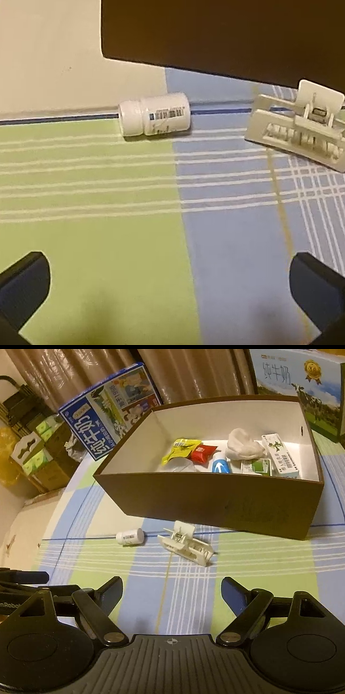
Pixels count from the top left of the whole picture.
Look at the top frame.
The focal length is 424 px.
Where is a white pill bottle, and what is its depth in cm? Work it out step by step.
Position in the image: (154, 116)
Opposite edges: (119, 122), (190, 111)
Size in pixels = sqrt((190 - 119)^2 + (122 - 111)^2) = 72 px
True size: about 4.9 cm
Distance from the camera = focal length * true size / size in pixels = 424 * 4.9 / 72 = 28.9 cm
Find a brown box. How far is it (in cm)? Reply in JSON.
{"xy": [295, 45], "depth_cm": 28.8}
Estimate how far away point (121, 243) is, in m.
0.264
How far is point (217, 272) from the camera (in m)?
0.263
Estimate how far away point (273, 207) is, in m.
0.290
